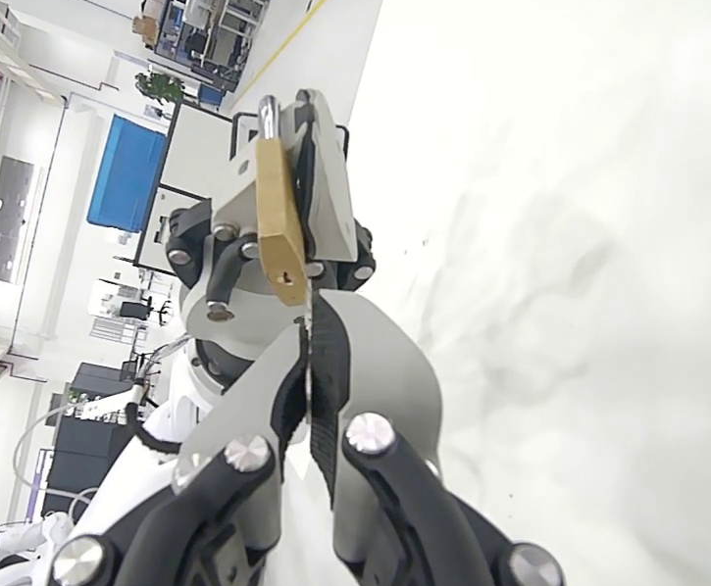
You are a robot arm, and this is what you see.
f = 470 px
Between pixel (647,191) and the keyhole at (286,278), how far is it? about 0.164 m
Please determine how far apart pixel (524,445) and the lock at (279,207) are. about 0.181 m
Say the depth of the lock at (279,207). about 0.128 m
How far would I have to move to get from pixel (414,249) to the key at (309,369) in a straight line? about 0.269 m
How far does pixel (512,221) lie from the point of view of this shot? about 0.283 m
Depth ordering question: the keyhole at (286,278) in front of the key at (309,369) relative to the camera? no
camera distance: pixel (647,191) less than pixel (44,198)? yes
